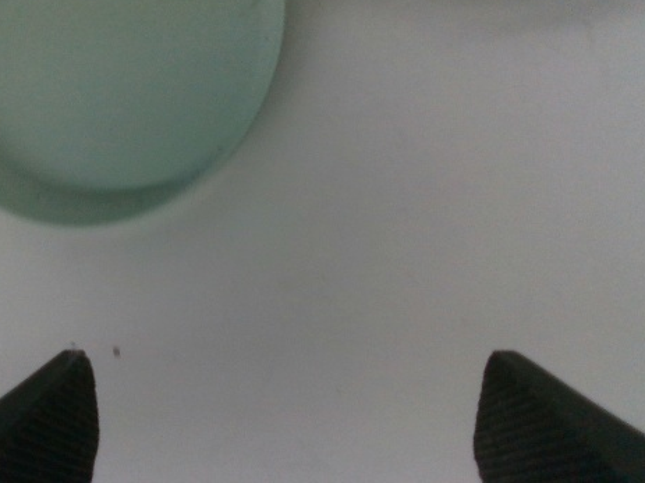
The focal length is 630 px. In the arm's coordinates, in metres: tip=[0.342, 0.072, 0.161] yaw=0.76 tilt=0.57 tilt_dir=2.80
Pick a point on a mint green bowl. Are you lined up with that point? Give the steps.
Mint green bowl: at (100, 93)
Where the gripper would land: (371, 358)
Offset right in the image ≈ -0.130 m
Offset up in the image ≈ 0.129 m
Image right, in the arm's axes = (cos(yaw), sin(yaw)) = (cos(0.76), sin(0.76)) = (0.725, 0.689)
Image up, in the arm's axes = (-sin(yaw), cos(yaw)) = (-0.689, 0.725)
Move = offset right × image right + offset up × image up = -0.130 × (0.725, 0.689) + 0.129 × (-0.689, 0.725) = (-0.183, 0.004) m
New position = tip + move = (0.342, 0.072) + (-0.183, 0.004) = (0.159, 0.076) m
Length of the move = √((-0.183)² + 0.004²) = 0.183 m
Lined up (within 0.02 m)? 0.183 ≥ 0.02, so no
